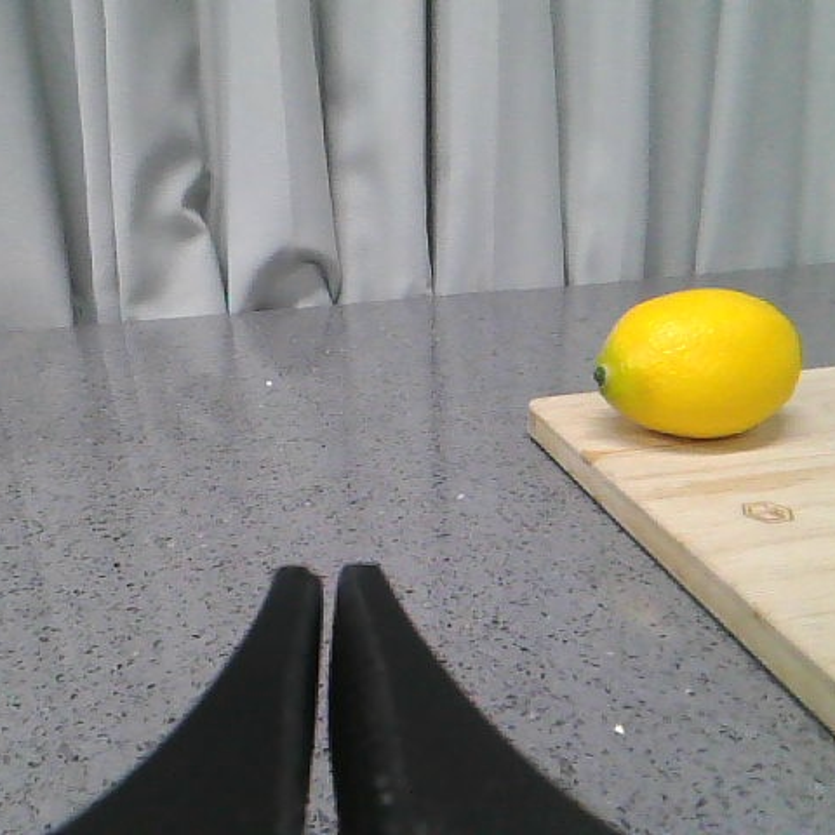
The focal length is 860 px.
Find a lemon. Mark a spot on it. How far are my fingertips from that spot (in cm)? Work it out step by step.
Where the fingertips would meet: at (326, 626), depth ≈ 11.6 cm
Lemon: at (698, 364), depth ≈ 34.2 cm
Ahead = object depth - fingertip depth = 34.2 - 11.6 = 22.6 cm
Right of the fingertips ≈ 14.6 cm
Down from the fingertips ≈ -4.0 cm
Straight-line distance = √(ahead² + right² + down²) = √(22.6² + 14.6² + (-4.0)²) = 27.2 cm
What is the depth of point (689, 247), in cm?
78.8
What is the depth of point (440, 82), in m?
0.72
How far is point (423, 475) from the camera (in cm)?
39.7
